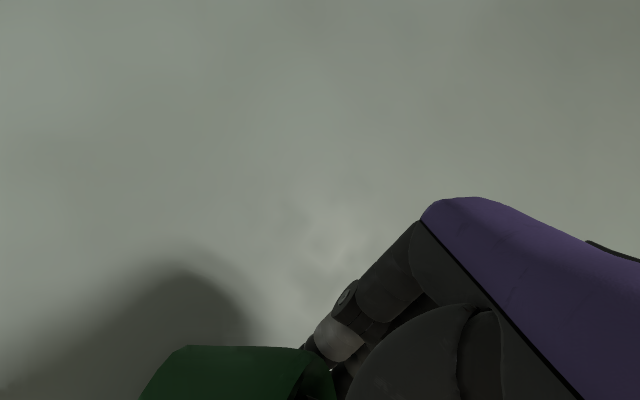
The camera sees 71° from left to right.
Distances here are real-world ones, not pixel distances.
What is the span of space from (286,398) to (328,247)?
0.151 m

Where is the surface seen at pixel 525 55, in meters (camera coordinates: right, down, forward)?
(0.171, -0.120, 0.374)

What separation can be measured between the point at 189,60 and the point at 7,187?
11.8cm

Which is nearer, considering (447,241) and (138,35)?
(447,241)

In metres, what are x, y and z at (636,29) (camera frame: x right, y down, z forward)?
(0.309, -0.166, 0.439)

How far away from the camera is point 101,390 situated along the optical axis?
216mm

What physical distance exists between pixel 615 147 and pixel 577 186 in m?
0.065

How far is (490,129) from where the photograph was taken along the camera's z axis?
1.123 ft

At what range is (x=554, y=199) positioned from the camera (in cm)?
35.0

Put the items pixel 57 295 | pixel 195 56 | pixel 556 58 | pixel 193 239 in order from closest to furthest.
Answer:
pixel 57 295
pixel 193 239
pixel 195 56
pixel 556 58

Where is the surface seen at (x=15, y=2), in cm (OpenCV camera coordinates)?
(-16.3, -10.6, 24.0)

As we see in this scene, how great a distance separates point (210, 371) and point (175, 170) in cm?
13.5

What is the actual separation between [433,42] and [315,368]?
0.274 m

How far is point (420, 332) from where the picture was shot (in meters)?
0.085

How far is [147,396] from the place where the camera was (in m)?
0.151

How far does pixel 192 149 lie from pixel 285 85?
7.4 centimetres

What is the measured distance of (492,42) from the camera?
363mm

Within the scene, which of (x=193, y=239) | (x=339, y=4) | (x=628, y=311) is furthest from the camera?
(x=339, y=4)

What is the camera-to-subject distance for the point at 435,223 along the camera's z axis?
117 mm

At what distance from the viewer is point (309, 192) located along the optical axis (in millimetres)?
277

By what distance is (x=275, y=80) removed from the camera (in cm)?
28.6

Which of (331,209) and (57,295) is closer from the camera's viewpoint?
(57,295)

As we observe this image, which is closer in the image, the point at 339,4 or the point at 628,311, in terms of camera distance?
the point at 628,311
